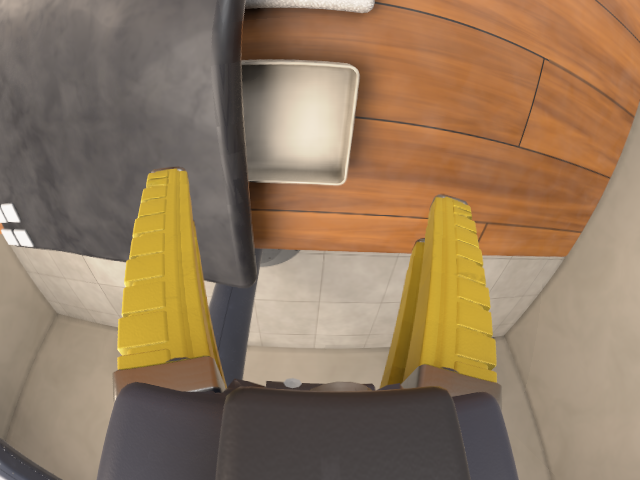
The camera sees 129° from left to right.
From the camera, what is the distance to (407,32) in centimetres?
22.8

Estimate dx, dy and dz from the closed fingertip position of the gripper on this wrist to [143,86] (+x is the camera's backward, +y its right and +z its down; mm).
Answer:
(-45, -149, -120)

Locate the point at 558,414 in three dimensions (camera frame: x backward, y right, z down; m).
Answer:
(-1.308, 1.787, 1.307)

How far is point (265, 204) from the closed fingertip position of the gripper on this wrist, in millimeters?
229

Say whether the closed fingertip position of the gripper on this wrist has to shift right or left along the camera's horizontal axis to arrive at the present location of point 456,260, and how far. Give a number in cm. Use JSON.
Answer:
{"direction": "right", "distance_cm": 5.5}

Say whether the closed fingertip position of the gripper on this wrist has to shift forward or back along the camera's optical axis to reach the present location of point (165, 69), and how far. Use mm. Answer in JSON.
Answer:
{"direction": "forward", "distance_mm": 34}

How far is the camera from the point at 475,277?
8.9cm

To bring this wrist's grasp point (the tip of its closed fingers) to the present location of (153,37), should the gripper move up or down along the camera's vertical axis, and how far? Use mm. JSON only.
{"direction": "up", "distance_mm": 151}

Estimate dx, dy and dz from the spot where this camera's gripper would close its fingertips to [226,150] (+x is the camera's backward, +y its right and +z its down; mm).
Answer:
(-87, -77, -64)

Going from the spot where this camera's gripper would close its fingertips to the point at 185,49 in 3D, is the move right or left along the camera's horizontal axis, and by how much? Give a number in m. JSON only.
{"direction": "left", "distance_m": 0.100}

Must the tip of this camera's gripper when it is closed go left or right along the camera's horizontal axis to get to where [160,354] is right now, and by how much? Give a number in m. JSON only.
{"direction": "left", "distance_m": 0.031}

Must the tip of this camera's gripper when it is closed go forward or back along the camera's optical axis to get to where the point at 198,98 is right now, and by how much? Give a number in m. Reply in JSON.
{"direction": "forward", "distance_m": 0.052}

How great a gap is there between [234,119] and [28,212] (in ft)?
1.447

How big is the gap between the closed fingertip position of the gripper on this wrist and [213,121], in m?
0.136

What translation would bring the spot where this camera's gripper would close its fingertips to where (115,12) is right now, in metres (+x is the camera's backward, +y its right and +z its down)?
(0.002, -0.173, -0.184)

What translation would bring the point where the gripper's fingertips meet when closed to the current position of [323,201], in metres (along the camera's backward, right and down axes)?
(-0.216, 0.010, -0.035)

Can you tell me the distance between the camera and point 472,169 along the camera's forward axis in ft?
1.088

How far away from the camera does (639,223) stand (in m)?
0.899

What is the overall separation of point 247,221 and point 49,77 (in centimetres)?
29.6

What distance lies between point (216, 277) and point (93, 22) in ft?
1.072
